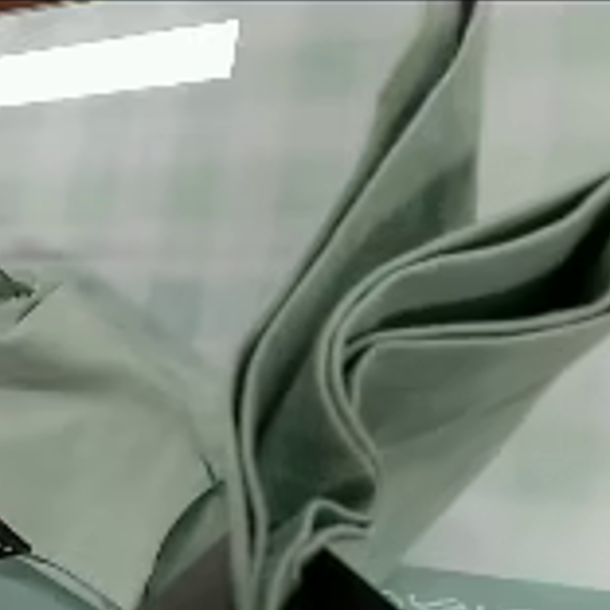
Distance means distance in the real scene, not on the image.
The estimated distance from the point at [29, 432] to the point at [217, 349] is 11.9 cm.
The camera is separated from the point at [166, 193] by 57.9 cm.
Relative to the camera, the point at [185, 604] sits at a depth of 14.6 cm.
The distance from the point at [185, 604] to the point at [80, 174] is 50.3 cm.
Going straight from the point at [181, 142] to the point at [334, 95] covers 10.5 cm.
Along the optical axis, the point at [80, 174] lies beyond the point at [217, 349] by 8.5 cm.
